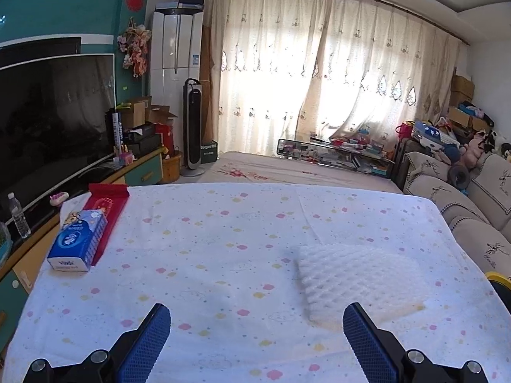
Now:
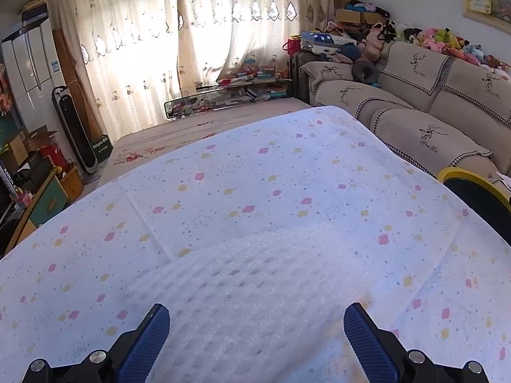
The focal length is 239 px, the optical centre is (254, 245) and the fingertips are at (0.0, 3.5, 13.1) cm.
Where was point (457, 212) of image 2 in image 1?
[486, 291]
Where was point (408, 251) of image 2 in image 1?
[450, 294]
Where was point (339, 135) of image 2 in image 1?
[428, 220]
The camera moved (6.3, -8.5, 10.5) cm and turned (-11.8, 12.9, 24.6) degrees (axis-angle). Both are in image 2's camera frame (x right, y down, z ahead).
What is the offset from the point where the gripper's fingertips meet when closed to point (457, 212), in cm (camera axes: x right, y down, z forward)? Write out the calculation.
Same point in image 1: (486, 291)
Lens distortion: too large to triangulate
Depth by eye ≈ 17.2 cm
Right of the camera ≈ 20.3 cm
Down from the camera ≈ -3.2 cm
From the fingertips = (right, down, depth) - fingertips = (20.3, -3.2, 17.2) - (0.0, 3.5, 13.1) = (20.3, -6.7, 4.1) cm
Would closing now pinch that exact spot? no
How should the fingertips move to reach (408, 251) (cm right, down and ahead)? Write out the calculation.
Same point in image 1: (450, 294)
Lens distortion: too large to triangulate
Depth by eye ≈ 15.1 cm
Right of the camera ≈ 11.5 cm
Down from the camera ≈ 0.5 cm
From the fingertips = (right, down, depth) - fingertips = (11.5, 0.5, 15.1) - (0.0, 3.5, 13.1) = (11.5, -3.0, 2.0) cm
Would closing now pinch that exact spot? no
